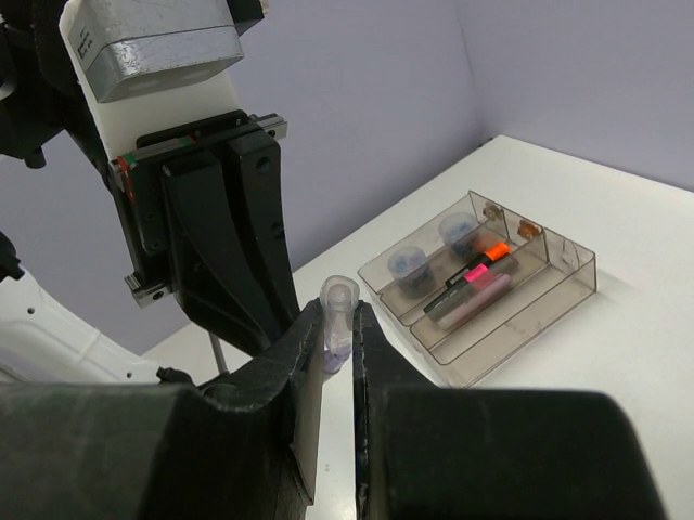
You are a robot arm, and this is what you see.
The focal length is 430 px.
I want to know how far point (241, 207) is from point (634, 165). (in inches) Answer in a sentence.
A string stretched from point (241, 207) to point (634, 165) would measure 26.5 in.
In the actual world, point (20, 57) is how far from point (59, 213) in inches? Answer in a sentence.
Going straight from point (20, 57) to point (59, 213) covers 21.0 in.
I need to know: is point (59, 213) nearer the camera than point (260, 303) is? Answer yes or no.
no
